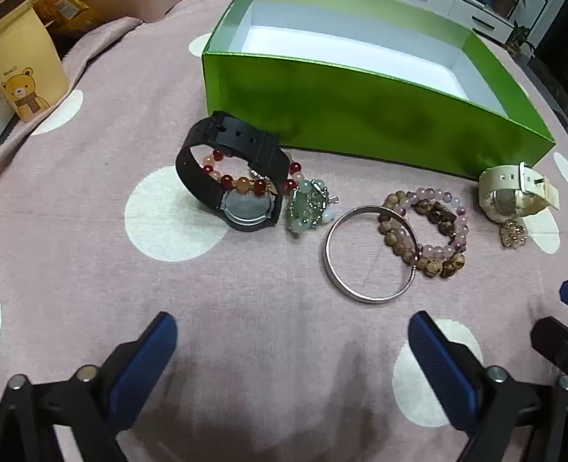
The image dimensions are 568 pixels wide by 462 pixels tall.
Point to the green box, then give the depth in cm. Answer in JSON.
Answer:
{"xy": [367, 117], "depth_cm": 16.8}

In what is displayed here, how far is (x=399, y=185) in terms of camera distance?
7.83 inches

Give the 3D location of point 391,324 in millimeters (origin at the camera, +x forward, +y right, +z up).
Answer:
(154, 63, -55)

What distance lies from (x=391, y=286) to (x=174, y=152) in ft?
0.558

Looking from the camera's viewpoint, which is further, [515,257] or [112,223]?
[515,257]

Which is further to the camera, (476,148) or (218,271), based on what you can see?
(476,148)

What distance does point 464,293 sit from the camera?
0.167 m

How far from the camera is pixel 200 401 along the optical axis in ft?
0.412

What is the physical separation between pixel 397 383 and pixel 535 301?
0.153 m

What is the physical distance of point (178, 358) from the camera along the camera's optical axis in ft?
0.440

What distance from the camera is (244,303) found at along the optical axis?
0.497 feet

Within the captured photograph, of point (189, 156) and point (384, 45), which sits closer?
point (189, 156)

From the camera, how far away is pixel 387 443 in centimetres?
12.2

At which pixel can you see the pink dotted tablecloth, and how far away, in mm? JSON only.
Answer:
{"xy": [57, 225], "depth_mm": 155}

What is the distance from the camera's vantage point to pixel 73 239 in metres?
0.153

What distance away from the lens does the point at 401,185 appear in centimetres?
19.9

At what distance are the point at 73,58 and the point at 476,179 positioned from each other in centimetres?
44.6

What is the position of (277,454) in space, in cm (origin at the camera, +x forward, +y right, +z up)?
(11.7, -0.4, -11.6)

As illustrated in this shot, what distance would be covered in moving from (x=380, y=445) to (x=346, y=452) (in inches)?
0.81
